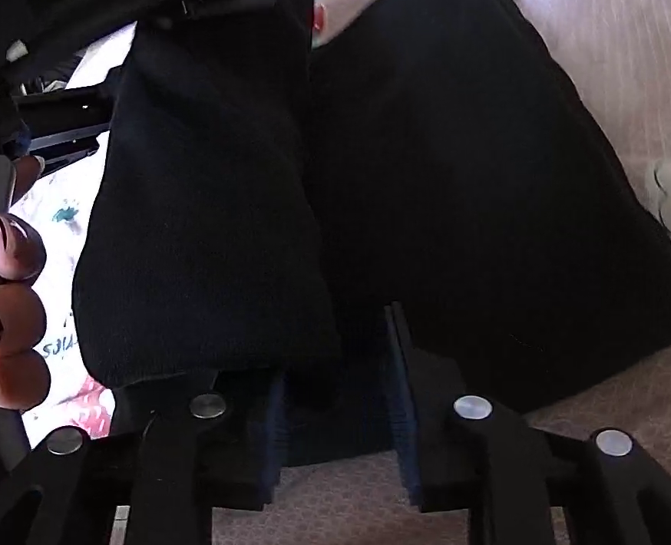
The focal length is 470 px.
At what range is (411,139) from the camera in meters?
0.161

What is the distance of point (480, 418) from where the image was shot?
78 mm

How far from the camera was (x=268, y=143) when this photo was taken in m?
0.119

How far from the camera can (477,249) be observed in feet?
0.434

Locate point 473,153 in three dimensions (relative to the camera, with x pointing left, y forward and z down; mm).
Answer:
(-44, 143, -37)

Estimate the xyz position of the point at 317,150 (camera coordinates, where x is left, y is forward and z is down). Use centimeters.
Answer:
(0.8, 19.0, -5.0)

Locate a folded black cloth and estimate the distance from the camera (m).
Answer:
(466, 156), 0.144 m

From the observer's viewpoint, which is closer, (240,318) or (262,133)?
(240,318)

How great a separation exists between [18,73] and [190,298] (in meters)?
0.074

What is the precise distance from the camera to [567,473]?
0.071 m

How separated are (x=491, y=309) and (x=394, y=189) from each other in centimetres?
5.7

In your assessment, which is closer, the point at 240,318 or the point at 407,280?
the point at 240,318

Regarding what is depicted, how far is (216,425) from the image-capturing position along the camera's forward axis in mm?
78

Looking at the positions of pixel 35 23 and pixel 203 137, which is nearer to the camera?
pixel 35 23

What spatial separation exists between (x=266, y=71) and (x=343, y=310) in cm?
8.0

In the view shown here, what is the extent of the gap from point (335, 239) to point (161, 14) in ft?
0.310

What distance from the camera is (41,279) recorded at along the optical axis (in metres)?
0.418

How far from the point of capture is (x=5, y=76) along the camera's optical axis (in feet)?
0.299
